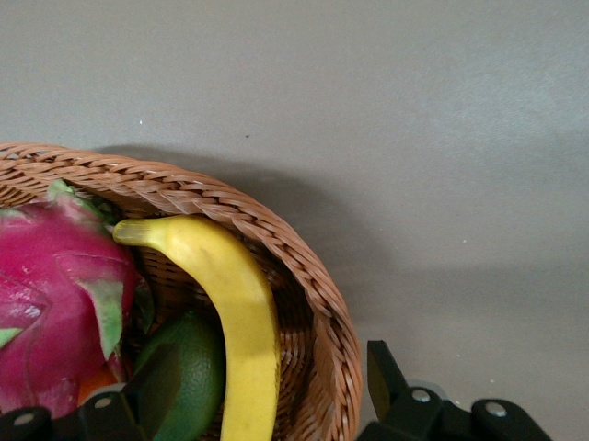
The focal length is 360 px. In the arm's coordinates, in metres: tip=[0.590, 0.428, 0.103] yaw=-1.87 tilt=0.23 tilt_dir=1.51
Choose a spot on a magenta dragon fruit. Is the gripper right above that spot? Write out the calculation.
Magenta dragon fruit: pixel (68, 280)
Where the gripper would land: (306, 288)
Gap right in the picture ≈ -0.114 m
Gap up in the picture ≈ 0.024 m
Picture right, in the arm's axes = (cos(yaw), sin(yaw)) = (cos(-1.87), sin(-1.87)) = (-0.295, -0.956)
Picture up, in the arm's axes = (-sin(yaw), cos(yaw)) = (0.956, -0.295)
Move = gap right × picture right + gap up × picture up = -0.114 × (-0.295, -0.956) + 0.024 × (0.956, -0.295) = (0.057, 0.102) m
Goal = tip + move = (0.590, 0.428) + (0.057, 0.102) = (0.647, 0.530) m
Distance to move = √(0.057² + 0.102²) = 0.117 m
Lined up (within 0.02 m)? 0.117 ≥ 0.02, so no
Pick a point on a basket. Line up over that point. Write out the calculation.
Basket: pixel (322, 374)
Where the gripper would land: (306, 288)
Gap right in the picture ≈ 0.015 m
Gap up in the picture ≈ -0.048 m
Picture right, in the arm's axes = (cos(yaw), sin(yaw)) = (cos(-1.87), sin(-1.87)) = (-0.295, -0.956)
Picture up, in the arm's axes = (-sin(yaw), cos(yaw)) = (0.956, -0.295)
Move = gap right × picture right + gap up × picture up = 0.015 × (-0.295, -0.956) + (-0.048) × (0.956, -0.295) = (-0.050, 0.000) m
Goal = tip + move = (0.590, 0.428) + (-0.050, 0.000) = (0.540, 0.428) m
Distance to move = √((-0.050)² + 0.000²) = 0.050 m
Lined up already (within 0.02 m)? 0.050 ≥ 0.02, so no
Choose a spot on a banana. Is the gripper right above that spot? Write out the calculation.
Banana: pixel (195, 243)
Where the gripper would land: (306, 288)
Gap right in the picture ≈ -0.060 m
Gap up in the picture ≈ 0.038 m
Picture right, in the arm's axes = (cos(yaw), sin(yaw)) = (cos(-1.87), sin(-1.87)) = (-0.295, -0.956)
Picture up, in the arm's axes = (-sin(yaw), cos(yaw)) = (0.956, -0.295)
Move = gap right × picture right + gap up × picture up = -0.060 × (-0.295, -0.956) + 0.038 × (0.956, -0.295) = (0.054, 0.046) m
Goal = tip + move = (0.590, 0.428) + (0.054, 0.046) = (0.644, 0.474) m
Distance to move = √(0.054² + 0.046²) = 0.071 m
Lined up (within 0.02 m)? 0.071 ≥ 0.02, so no
